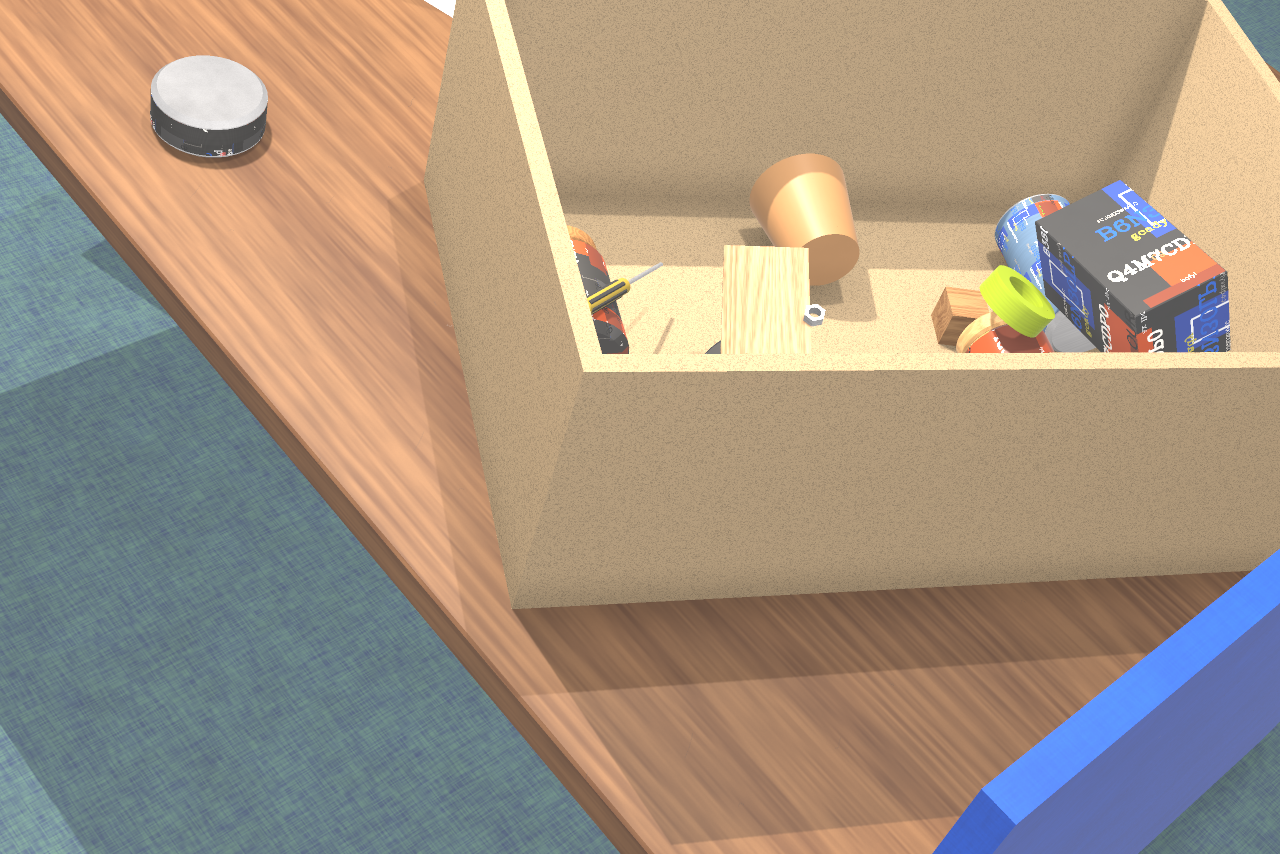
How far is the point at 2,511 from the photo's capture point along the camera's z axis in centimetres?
186.1

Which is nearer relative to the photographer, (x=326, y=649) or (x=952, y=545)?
(x=952, y=545)

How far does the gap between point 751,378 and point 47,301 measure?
55.12 inches

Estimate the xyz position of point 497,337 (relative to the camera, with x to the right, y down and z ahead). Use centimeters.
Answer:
(-9.1, -5.7, 107.7)

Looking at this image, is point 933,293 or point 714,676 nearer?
point 714,676

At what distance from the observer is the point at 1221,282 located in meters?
1.15

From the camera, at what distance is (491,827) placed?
1.75 metres

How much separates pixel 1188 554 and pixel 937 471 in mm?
260

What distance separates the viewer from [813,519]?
3.442 ft

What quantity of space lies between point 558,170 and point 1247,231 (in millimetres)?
526

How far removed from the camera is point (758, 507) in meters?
1.03

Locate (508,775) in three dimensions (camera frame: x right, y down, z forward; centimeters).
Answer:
(-14.0, 37.1, 179.1)

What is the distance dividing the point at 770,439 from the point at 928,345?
366 mm

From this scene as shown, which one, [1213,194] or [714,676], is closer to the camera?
[714,676]

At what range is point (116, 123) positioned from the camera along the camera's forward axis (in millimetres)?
1260

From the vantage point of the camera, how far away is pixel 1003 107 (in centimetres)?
135.5

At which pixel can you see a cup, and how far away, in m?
[808, 213], 1.270 m

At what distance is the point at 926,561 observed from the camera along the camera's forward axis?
1117 mm

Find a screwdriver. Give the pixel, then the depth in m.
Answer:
(614,291), 1.143 m
